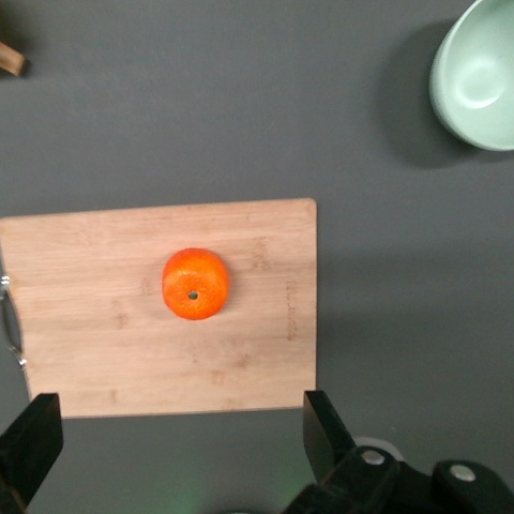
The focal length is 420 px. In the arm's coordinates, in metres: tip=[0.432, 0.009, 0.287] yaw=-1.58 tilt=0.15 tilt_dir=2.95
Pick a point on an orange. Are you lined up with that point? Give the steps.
Orange: at (196, 283)
Where the gripper would land: (205, 269)
Gap right in the image ≈ -0.008 m
Gap up in the image ≈ -0.011 m
Image right, in the arm's axes = (cos(yaw), sin(yaw)) = (cos(-1.58), sin(-1.58)) = (-0.009, -1.000)
Image up, in the arm's axes = (-sin(yaw), cos(yaw)) = (1.000, -0.009)
Move = gap right × image right + gap up × image up = -0.008 × (-0.009, -1.000) + (-0.011) × (1.000, -0.009) = (-0.011, 0.008) m
Target = tip + move = (0.432, 0.009) + (-0.011, 0.008) = (0.421, 0.017) m
Length of the move = √((-0.011)² + 0.008²) = 0.014 m
Lined up (within 0.02 m)? 0.014 < 0.02, so yes
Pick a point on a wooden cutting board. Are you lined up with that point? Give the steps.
Wooden cutting board: at (105, 345)
Where the gripper would land: (205, 269)
Gap right in the image ≈ -0.115 m
Gap up in the image ≈ -0.098 m
Image right, in the arm's axes = (cos(yaw), sin(yaw)) = (cos(-1.58), sin(-1.58)) = (-0.009, -1.000)
Image up, in the arm's axes = (-sin(yaw), cos(yaw)) = (1.000, -0.009)
Move = gap right × image right + gap up × image up = -0.115 × (-0.009, -1.000) + (-0.098) × (1.000, -0.009) = (-0.097, 0.116) m
Target = tip + move = (0.432, 0.009) + (-0.097, 0.116) = (0.335, 0.125) m
Length of the move = √((-0.097)² + 0.116²) = 0.151 m
Lined up (within 0.02 m)? 0.151 ≥ 0.02, so no
